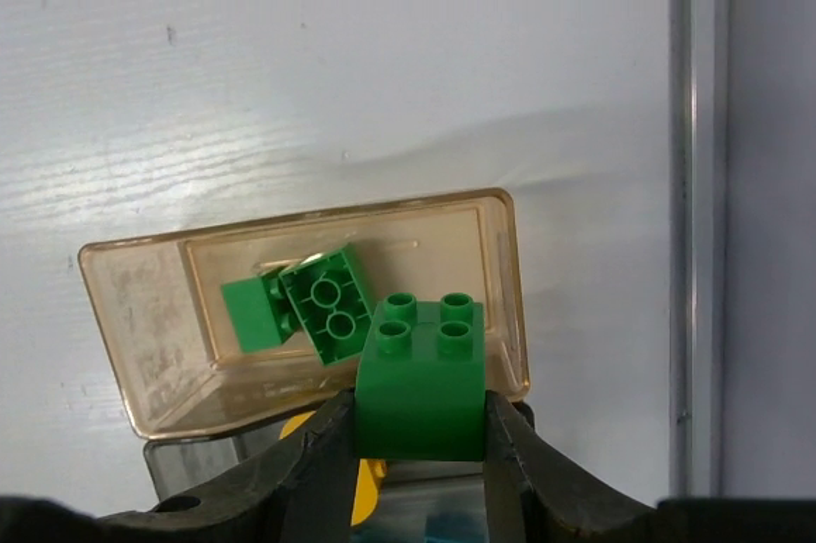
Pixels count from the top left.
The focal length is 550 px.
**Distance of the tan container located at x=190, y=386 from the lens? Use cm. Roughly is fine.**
Maybe 26 centimetres.

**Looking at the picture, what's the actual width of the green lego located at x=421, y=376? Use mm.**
31 millimetres, roughly.

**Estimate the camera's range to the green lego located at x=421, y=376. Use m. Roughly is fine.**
Depth: 0.13 metres.

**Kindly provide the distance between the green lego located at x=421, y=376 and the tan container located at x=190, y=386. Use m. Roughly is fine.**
About 0.17 metres.

